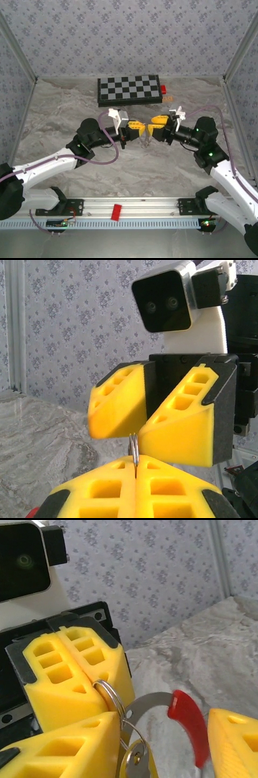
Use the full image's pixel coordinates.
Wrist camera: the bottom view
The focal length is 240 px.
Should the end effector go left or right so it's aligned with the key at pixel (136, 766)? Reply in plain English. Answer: In this image, the key at pixel (136, 766) sits on the gripper's left.
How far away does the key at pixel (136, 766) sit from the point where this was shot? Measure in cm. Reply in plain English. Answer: From where the picture was taken, the key at pixel (136, 766) is about 10.4 cm away.
